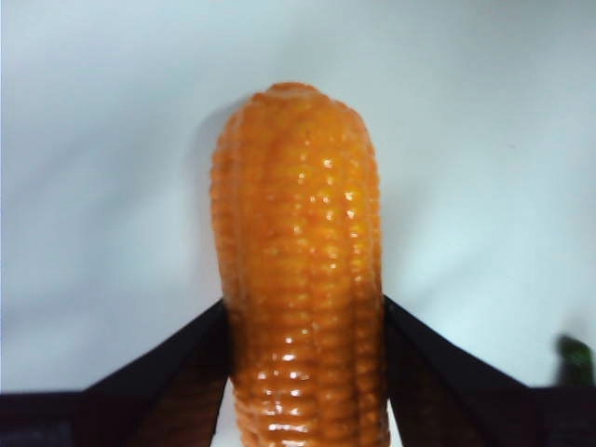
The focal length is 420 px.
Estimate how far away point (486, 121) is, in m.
0.17
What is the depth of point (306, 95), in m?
0.11
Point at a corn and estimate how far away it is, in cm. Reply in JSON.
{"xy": [298, 279], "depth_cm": 10.1}
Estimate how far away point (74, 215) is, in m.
0.15
